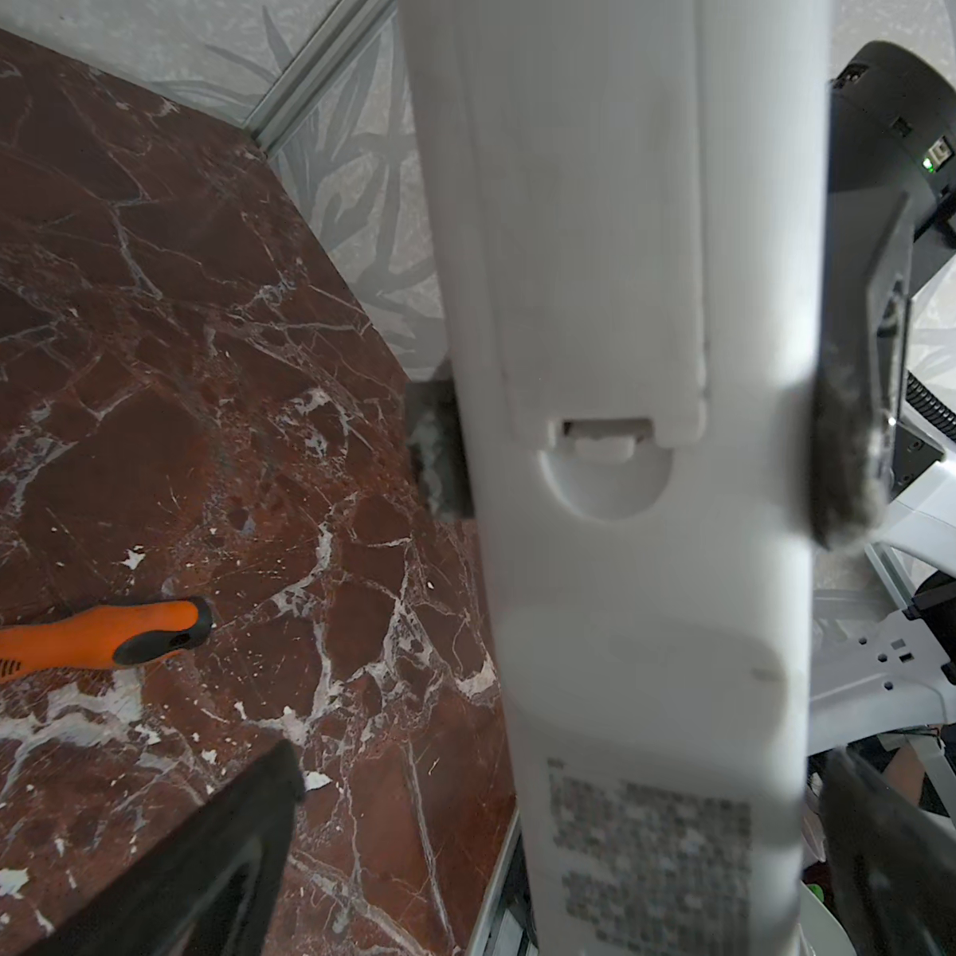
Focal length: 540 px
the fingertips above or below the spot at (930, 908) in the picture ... Above.
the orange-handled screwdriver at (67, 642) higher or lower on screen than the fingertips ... Higher.
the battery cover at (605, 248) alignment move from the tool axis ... Right by 6 millimeters, then up by 82 millimeters.
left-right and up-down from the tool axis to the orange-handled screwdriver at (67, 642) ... Left by 217 millimeters, then down by 83 millimeters.
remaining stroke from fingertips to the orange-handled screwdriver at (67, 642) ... 126 millimeters.
